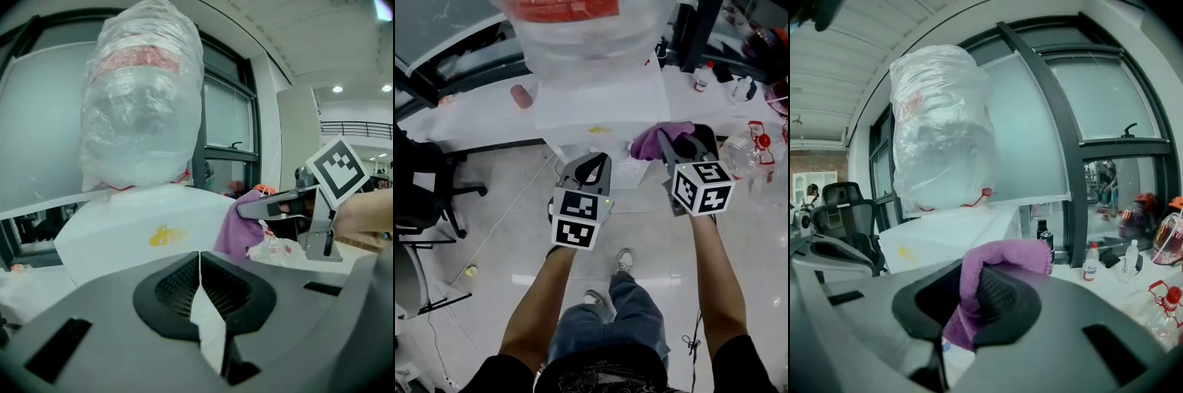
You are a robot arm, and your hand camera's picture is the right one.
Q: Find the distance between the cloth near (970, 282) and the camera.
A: 0.086 m
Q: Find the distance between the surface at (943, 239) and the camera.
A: 0.135 m
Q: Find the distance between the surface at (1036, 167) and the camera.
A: 0.695 m
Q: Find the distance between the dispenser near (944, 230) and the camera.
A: 0.165 m
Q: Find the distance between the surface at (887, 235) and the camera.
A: 0.181 m
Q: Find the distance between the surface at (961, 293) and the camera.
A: 0.087 m
